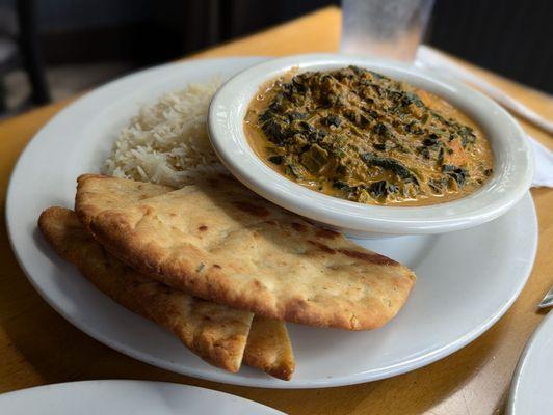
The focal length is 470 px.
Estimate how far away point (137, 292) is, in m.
0.184
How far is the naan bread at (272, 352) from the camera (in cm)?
17.7
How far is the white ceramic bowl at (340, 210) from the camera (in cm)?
22.6
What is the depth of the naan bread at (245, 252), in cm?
19.0
